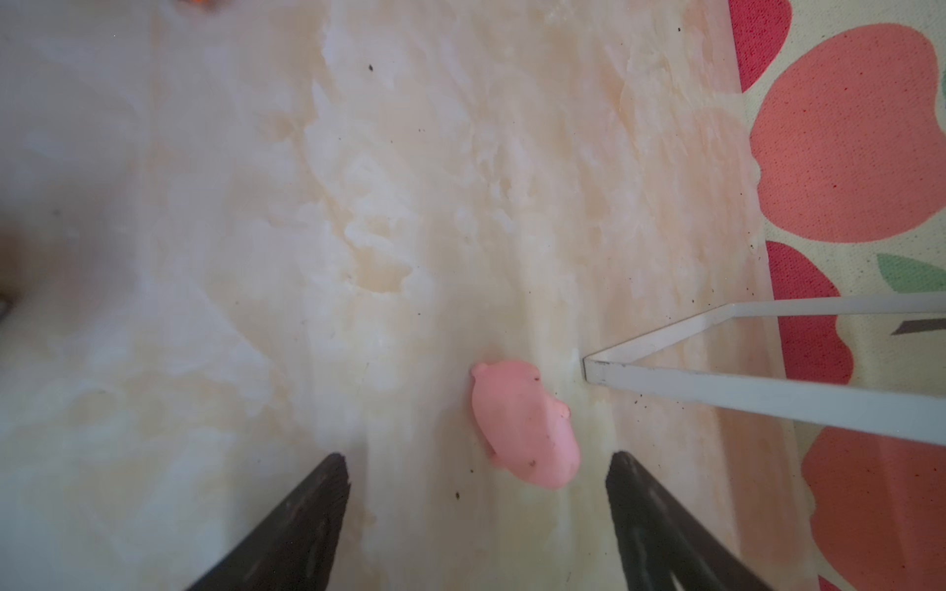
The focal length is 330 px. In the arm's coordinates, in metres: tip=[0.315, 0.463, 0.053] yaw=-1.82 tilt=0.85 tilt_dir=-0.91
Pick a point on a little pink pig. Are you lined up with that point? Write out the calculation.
Little pink pig: at (523, 421)
Spot straight below the gripper: (419, 439)
Offset right in the picture ~ 0.028 m
Offset up in the picture ~ 0.006 m
Picture right, in the arm's axes = (cos(yaw), sin(yaw)) = (cos(-1.82), sin(-1.82)) = (-0.247, -0.969)
Picture up, in the arm's axes = (-sin(yaw), cos(yaw)) = (0.969, -0.247)
Move = offset right * picture right + offset up * picture up = 0.028 * (-0.247, -0.969) + 0.006 * (0.969, -0.247) = (-0.001, -0.029) m
Target = tip + move = (0.315, 0.463) + (-0.001, -0.029) = (0.314, 0.434) m
Distance to move = sqrt((-0.001)**2 + (-0.029)**2) = 0.029 m
Lined up (within 0.02 m)? 0.029 >= 0.02, so no
